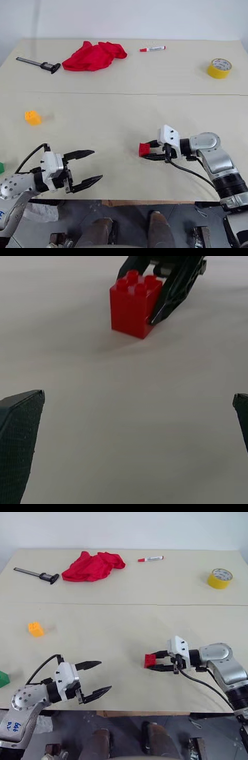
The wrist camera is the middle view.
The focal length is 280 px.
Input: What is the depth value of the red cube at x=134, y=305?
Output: Depth: 22.6 centimetres.
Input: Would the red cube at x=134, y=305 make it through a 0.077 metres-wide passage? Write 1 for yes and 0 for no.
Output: 1
